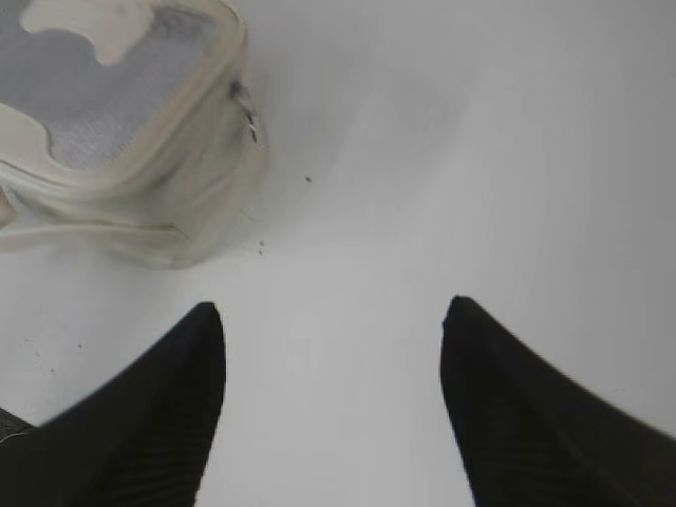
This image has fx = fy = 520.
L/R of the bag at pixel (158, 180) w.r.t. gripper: left
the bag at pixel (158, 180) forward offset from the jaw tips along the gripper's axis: 17 cm
